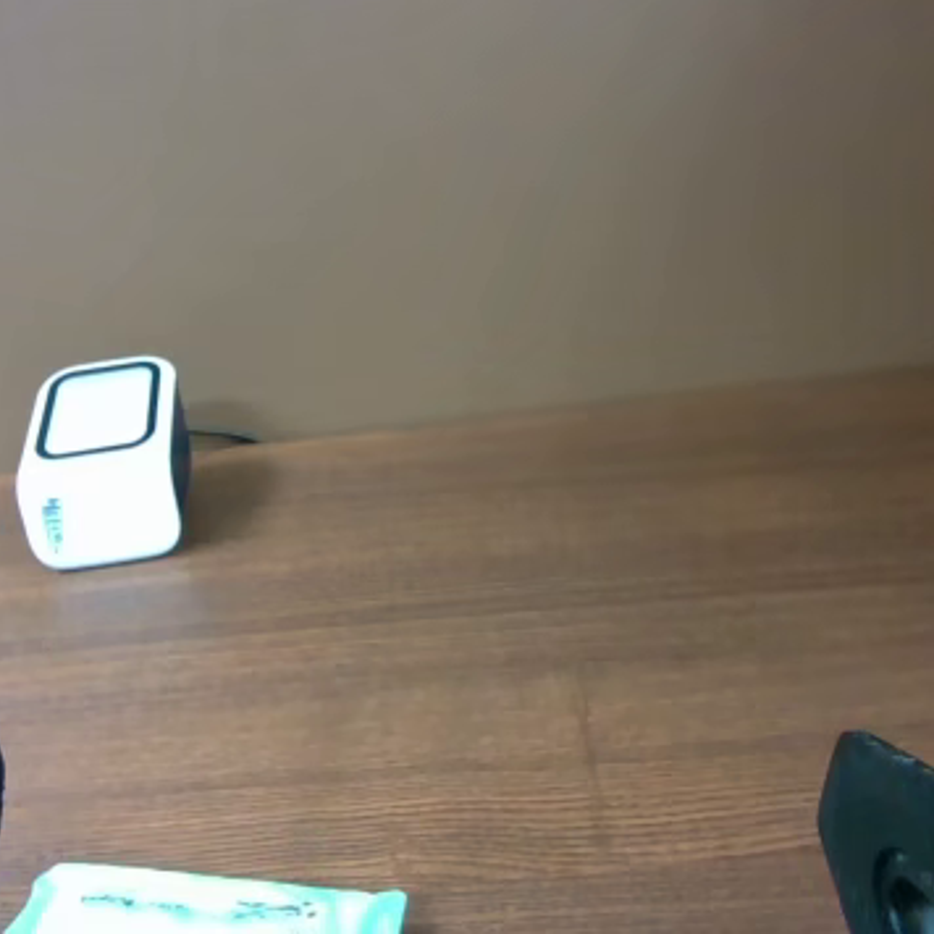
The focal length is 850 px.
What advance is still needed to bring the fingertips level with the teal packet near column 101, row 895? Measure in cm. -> about 11.4 centimetres
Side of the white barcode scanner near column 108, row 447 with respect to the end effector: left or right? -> left
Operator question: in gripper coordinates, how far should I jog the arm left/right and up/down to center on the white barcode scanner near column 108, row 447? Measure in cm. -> left: 17.9 centimetres; down: 12.8 centimetres
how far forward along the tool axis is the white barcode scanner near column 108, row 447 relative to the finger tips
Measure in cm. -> about 37.9 centimetres
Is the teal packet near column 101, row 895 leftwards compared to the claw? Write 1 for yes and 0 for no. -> 1
